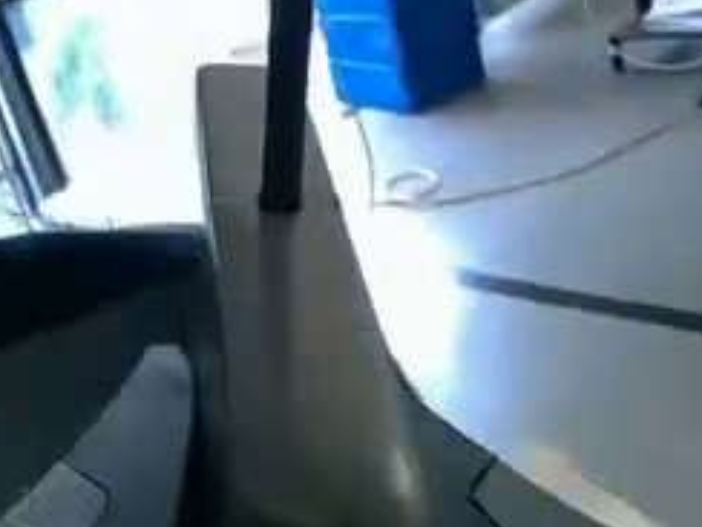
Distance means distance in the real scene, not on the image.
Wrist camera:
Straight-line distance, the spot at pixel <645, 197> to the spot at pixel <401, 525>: 2.90 metres.
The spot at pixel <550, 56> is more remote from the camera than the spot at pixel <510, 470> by 3.98 metres.
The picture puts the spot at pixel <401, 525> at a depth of 0.07 metres.
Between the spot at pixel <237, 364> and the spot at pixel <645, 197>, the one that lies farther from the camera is the spot at pixel <645, 197>.
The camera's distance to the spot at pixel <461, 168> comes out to 3.29 metres.
